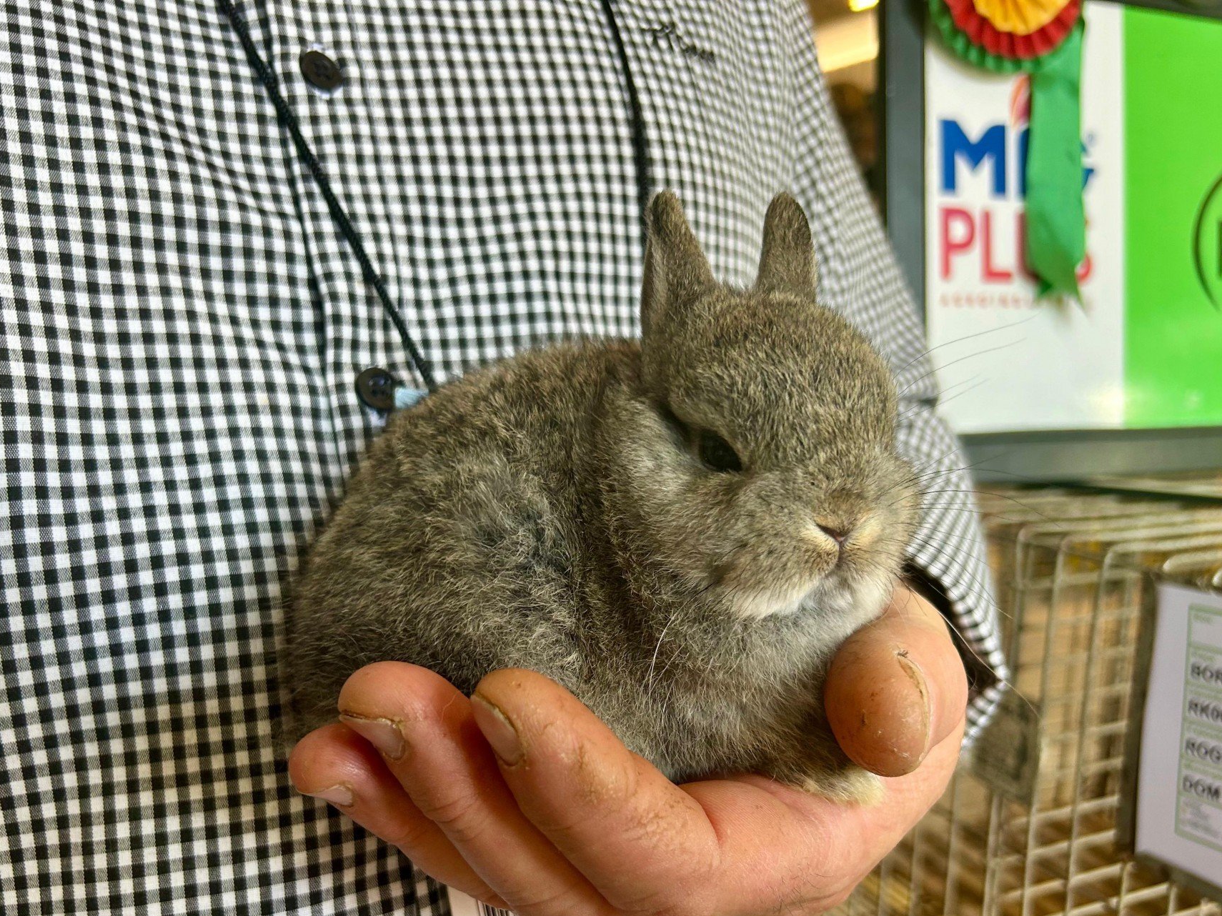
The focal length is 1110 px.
Prompt: Sanity check: how long is the gray rabbit at pixel (639,524) really (cm)? Leave out the unit.
Response: 14.5

Prompt: Depth estimate for the gray rabbit at pixel (639,524), please. Give it in cm. Leave out the unit.
Response: 24.6

